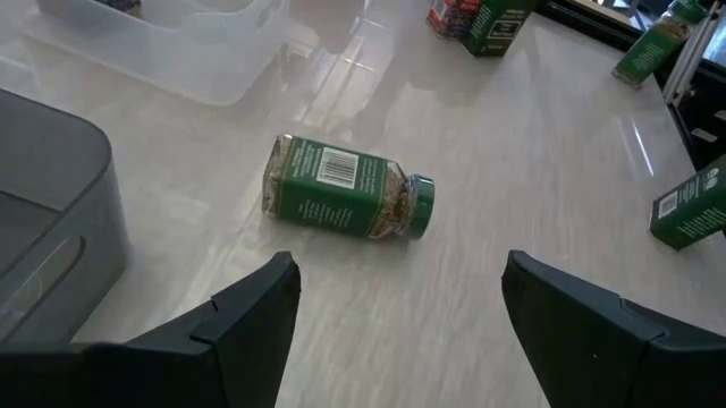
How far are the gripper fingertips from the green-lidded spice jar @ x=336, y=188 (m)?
about 0.121 m
